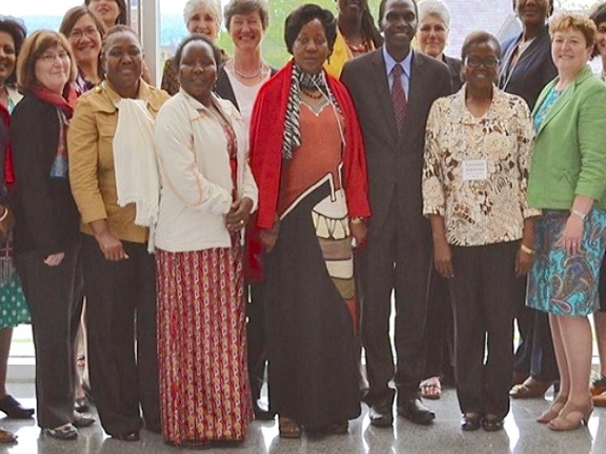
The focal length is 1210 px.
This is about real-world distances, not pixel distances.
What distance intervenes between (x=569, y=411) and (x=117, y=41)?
239 cm

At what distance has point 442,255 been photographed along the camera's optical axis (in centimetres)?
486

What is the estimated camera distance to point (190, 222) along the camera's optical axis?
4646 mm

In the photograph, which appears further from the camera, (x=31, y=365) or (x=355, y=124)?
(x=31, y=365)

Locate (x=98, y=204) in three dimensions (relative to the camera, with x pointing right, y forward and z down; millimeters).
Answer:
(-779, 4684, -87)

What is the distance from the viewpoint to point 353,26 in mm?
5651

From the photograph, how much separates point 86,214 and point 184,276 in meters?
0.44

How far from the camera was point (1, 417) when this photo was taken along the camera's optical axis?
18.2 ft

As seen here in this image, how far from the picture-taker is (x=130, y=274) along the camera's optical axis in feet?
16.0

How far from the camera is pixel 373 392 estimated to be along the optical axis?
516 cm

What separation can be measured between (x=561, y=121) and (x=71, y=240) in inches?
78.5

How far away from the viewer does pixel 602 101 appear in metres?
4.67

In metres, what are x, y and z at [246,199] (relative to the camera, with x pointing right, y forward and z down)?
(-0.22, 4.73, -0.11)

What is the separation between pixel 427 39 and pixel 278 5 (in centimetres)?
118

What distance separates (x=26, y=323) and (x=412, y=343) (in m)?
1.65

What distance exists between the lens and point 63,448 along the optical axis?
4.93 m

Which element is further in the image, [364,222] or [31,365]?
[31,365]

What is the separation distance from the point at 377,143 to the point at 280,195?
1.51 ft

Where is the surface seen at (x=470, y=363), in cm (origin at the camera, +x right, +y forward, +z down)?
(70, 500, 57)

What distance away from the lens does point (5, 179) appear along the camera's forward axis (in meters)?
4.81
